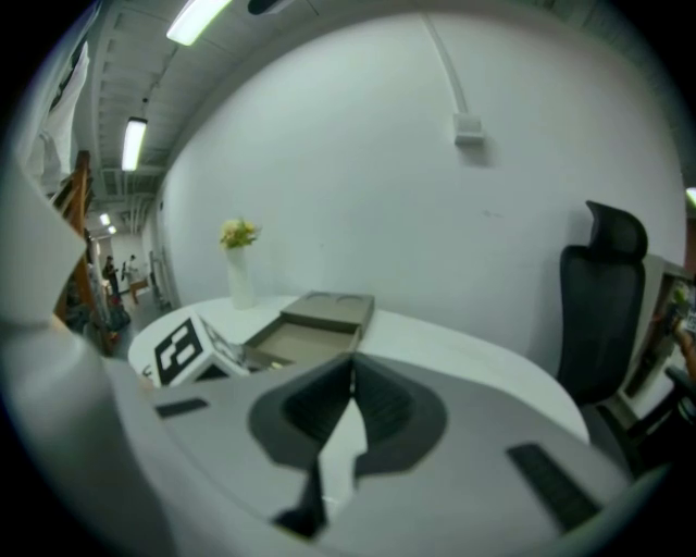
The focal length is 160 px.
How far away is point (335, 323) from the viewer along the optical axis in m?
0.393

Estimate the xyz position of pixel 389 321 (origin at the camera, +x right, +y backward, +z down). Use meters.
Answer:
(0.114, -0.468, 0.137)

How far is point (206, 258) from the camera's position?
102.4 cm

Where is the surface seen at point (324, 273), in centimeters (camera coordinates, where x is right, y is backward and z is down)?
(-10.4, -63.2, -0.6)

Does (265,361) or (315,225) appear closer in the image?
(265,361)

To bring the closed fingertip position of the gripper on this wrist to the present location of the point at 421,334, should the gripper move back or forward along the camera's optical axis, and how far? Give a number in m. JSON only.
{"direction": "forward", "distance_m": 0.285}

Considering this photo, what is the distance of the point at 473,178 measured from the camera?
1.234ft

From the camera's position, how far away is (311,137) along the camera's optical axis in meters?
0.525

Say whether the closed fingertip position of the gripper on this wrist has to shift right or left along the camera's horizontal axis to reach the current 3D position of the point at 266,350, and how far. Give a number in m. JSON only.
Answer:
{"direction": "left", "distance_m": 0.188}

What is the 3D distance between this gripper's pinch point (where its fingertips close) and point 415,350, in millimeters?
297

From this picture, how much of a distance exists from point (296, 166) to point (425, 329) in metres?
0.747

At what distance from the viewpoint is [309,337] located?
0.387m

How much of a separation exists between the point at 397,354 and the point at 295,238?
565 millimetres

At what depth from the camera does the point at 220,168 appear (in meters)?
0.772

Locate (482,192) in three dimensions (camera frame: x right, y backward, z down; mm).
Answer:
(386, -376, -246)

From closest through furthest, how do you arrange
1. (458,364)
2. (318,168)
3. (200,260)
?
(458,364), (318,168), (200,260)

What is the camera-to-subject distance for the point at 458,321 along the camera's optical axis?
0.480 m

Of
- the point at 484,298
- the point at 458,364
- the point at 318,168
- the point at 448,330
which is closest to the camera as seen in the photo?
the point at 458,364

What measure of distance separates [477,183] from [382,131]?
0.347m

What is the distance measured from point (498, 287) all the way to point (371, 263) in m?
0.427

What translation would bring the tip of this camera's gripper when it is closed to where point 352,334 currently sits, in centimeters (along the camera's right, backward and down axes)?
(1.1, -28.5, 9.4)

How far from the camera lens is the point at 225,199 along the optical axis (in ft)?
2.592

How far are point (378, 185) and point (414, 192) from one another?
11.6cm

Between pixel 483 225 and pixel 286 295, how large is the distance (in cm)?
81.2

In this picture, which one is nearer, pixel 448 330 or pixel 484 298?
pixel 448 330

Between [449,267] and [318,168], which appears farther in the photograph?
[318,168]

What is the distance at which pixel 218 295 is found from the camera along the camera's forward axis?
3.460 feet
